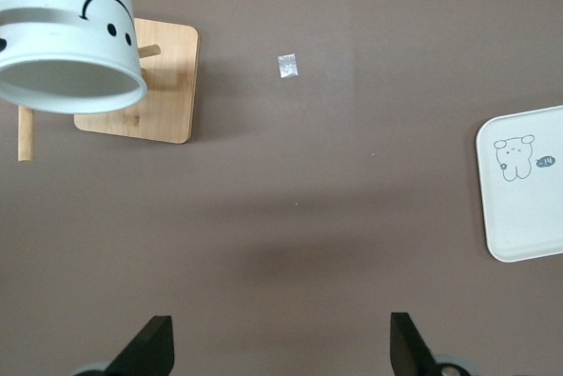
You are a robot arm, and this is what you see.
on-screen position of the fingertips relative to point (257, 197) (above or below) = below
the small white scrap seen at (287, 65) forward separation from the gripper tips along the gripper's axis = 36.8 centimeters
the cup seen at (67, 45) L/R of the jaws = left
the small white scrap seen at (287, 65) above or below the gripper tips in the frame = above
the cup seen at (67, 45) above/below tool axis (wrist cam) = 14.1 centimeters up
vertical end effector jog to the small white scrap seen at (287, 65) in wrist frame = 19.5 centimeters up
